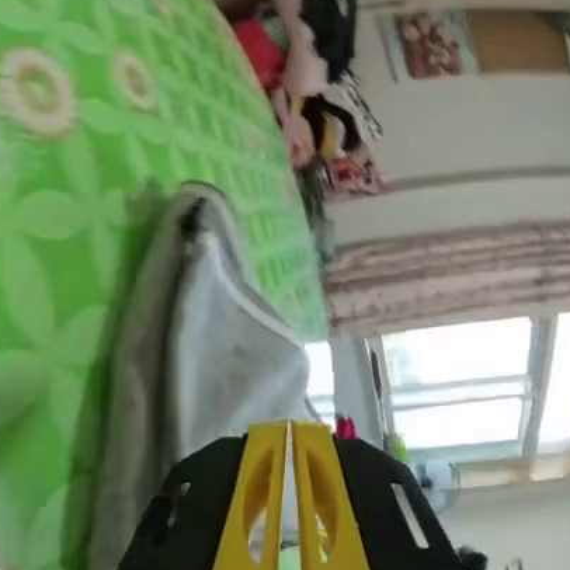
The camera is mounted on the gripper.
Tell me if pixel (503, 197) is beyond 2 metres from the camera. Reply YES or NO. YES.
Tell me if pixel (388, 93) is beyond 6 metres from the camera. Reply YES or NO. NO.
Tell me if pixel (173, 143) is beyond 0.2 metres from the camera. Reply YES or NO. YES.
Tell me if pixel (420, 281) is beyond 4 metres from the camera. Reply YES or NO. NO.
Tell me if pixel (118, 122) is beyond 0.8 metres from the camera. Reply YES or NO. NO.
